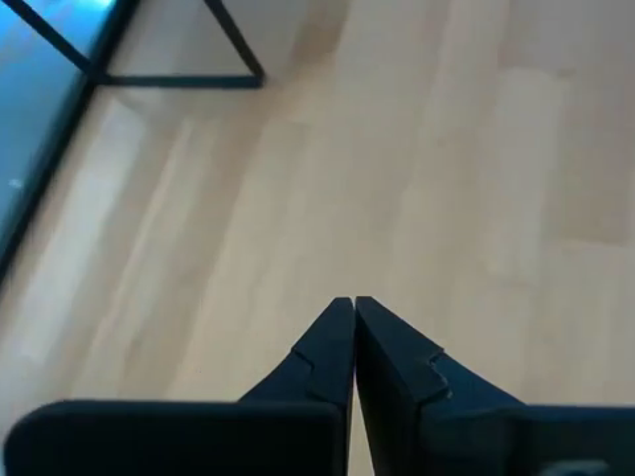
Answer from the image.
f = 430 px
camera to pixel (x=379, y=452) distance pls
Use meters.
That's 0.080 meters.
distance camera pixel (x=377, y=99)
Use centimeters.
Pixel (x=377, y=99) sits about 35.7 centimeters away.
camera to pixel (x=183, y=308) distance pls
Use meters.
Its depth is about 0.350 meters.
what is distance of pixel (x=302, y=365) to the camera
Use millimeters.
68 millimeters from the camera.
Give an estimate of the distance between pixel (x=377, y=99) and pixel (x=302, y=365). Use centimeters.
Estimated: 32.3 centimeters.
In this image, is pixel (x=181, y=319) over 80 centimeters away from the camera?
no
